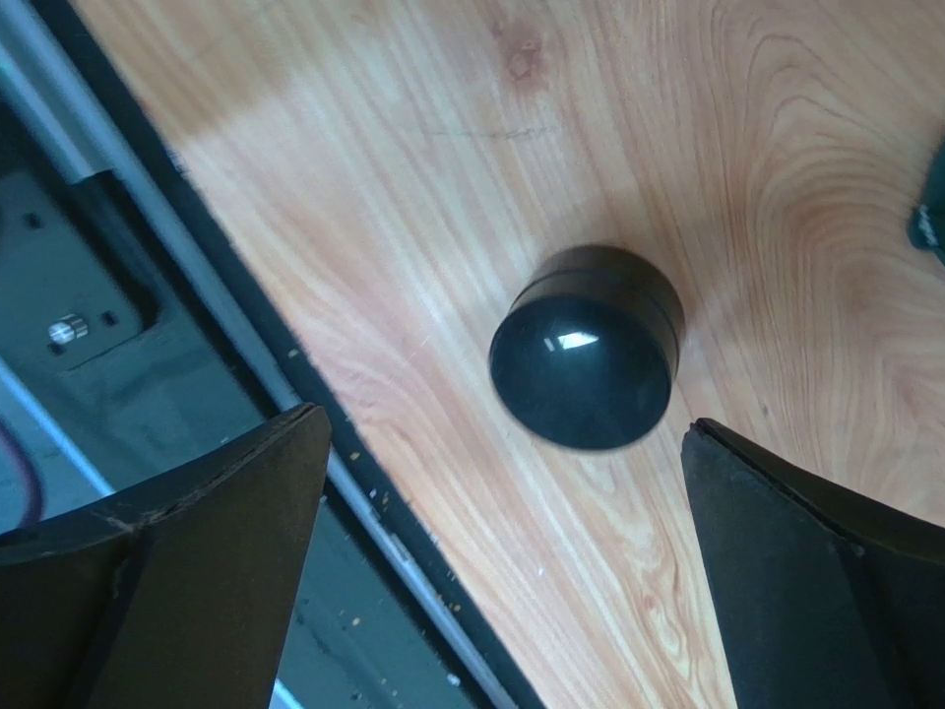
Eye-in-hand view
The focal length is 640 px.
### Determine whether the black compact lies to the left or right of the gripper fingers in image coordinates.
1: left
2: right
2

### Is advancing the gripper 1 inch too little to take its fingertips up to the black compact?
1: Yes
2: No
2

